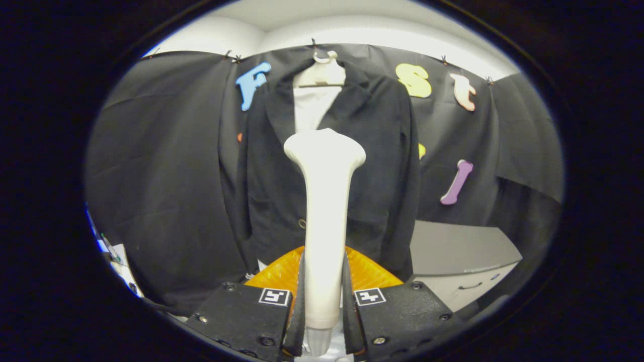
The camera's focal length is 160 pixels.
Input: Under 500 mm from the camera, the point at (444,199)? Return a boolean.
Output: false
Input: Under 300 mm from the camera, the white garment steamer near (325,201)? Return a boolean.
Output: true
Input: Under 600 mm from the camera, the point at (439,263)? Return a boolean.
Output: true
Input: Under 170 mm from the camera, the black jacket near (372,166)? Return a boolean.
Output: false
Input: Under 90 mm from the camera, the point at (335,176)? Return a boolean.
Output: false
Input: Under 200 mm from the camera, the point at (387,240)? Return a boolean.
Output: false
